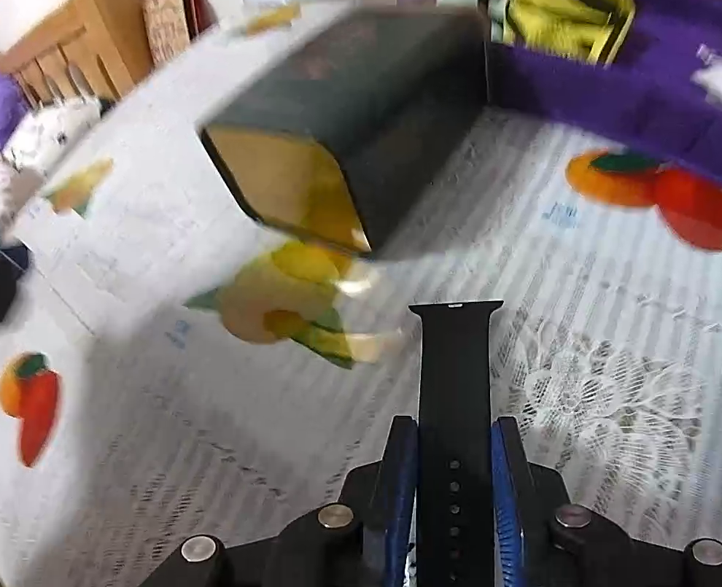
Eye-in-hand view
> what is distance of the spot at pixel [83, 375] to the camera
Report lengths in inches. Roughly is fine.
8 in
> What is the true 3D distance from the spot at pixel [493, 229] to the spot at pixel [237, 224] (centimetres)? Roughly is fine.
12 cm
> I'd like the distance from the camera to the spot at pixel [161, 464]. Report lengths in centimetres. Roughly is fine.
15 cm
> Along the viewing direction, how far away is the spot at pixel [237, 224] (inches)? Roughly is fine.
9 in
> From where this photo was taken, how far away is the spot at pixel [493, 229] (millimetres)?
176 mm
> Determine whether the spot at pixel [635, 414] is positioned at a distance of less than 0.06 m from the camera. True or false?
False
